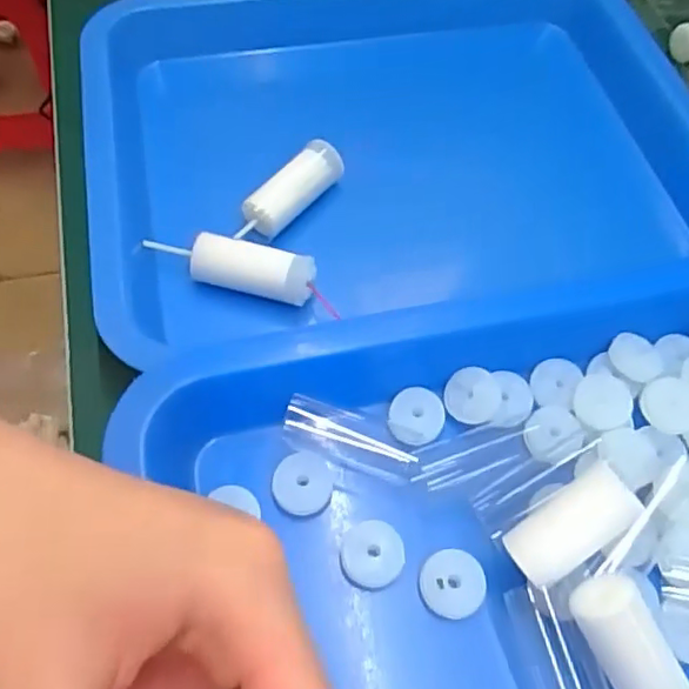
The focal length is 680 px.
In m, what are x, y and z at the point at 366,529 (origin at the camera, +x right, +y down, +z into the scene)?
(0.007, 0.062, 0.232)

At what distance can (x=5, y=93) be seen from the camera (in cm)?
139.6

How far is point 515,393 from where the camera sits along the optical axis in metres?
0.262

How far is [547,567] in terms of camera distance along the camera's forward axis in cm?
20.5

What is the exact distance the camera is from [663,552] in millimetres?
230

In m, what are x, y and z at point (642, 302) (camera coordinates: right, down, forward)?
(0.118, -0.017, 0.266)

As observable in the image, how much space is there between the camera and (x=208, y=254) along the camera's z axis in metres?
0.279

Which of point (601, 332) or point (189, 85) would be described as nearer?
point (601, 332)

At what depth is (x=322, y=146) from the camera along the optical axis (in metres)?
0.302

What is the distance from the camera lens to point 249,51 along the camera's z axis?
366 mm

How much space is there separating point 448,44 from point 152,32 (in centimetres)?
16.6

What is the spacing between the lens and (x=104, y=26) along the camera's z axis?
324 millimetres

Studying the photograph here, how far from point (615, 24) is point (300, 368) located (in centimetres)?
27.8

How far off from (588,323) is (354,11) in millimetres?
220

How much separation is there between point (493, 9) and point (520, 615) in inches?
12.56

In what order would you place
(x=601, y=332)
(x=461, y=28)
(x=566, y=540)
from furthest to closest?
(x=461, y=28) > (x=601, y=332) > (x=566, y=540)

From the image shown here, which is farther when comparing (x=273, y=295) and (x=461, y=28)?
(x=461, y=28)

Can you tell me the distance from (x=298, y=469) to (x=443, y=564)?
0.192 ft

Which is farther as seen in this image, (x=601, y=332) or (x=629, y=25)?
(x=629, y=25)

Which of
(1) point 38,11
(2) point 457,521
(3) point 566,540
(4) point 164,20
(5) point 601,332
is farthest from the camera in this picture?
(1) point 38,11

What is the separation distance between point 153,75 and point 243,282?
0.499 feet

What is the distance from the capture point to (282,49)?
36.9cm

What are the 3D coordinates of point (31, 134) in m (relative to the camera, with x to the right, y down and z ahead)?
(-0.525, -0.353, 1.141)
